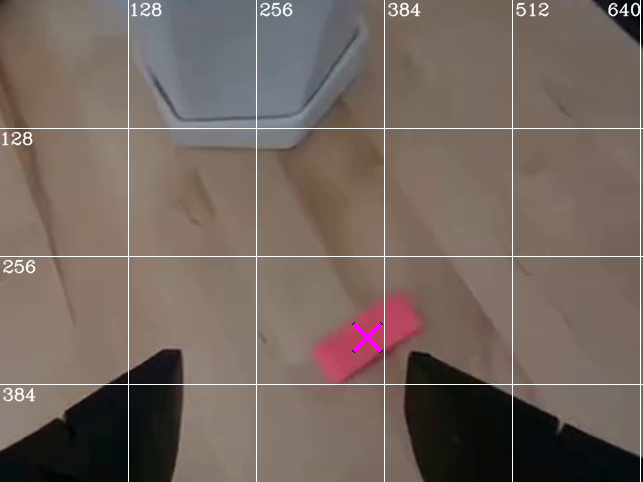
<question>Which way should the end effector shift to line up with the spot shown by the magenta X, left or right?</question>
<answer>Right.</answer>
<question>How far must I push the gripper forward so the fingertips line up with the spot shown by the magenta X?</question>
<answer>13.5 centimeters.</answer>
